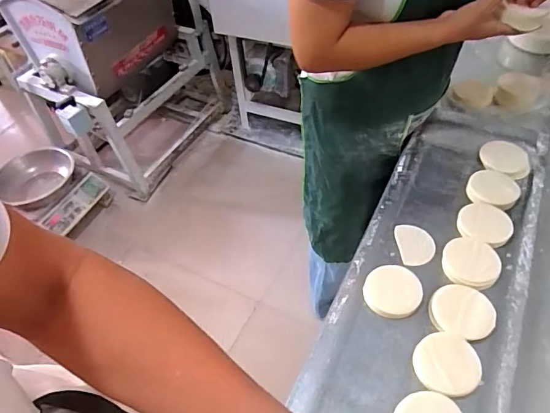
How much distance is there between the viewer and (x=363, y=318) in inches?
25.93

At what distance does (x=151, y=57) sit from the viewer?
6.792ft

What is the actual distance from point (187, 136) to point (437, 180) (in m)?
1.582

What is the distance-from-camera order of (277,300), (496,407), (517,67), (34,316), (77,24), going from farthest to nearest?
(277,300), (77,24), (517,67), (496,407), (34,316)

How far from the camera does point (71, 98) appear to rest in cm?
163.1

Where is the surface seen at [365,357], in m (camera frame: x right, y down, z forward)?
(0.133, 0.221, 0.621)

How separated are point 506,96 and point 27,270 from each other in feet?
3.545

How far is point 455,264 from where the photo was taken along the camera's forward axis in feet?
2.309

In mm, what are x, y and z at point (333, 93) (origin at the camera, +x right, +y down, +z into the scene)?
(118, -230, 861)

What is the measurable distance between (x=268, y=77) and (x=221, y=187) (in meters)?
0.592

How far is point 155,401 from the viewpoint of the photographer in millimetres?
323

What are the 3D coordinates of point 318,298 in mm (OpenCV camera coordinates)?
(146, 307, 1406)

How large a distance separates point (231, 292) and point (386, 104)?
1058mm

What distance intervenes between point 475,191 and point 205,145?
5.649ft

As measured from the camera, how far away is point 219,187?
2.179m

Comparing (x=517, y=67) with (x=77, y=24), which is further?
(x=77, y=24)

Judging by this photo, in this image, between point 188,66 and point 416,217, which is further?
point 188,66

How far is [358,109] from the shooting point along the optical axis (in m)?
0.864

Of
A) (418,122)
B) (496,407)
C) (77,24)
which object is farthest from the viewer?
(77,24)

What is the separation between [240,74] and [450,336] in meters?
1.764

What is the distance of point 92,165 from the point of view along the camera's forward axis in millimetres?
2008

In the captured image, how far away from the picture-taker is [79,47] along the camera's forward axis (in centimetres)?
148.6

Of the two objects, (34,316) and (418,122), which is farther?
(418,122)
